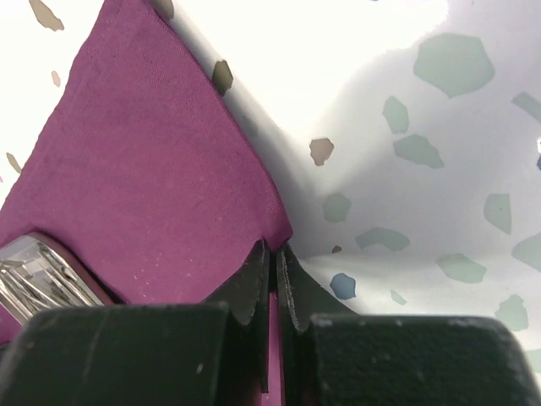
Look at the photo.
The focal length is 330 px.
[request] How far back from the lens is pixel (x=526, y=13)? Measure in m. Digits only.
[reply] 0.076
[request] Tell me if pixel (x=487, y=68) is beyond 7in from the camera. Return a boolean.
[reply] False
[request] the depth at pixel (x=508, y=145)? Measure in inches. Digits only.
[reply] 3.6
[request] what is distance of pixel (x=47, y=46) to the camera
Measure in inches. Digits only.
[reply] 5.9
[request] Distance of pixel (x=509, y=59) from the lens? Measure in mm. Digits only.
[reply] 81
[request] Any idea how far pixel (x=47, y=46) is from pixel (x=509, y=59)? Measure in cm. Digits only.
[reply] 17.9
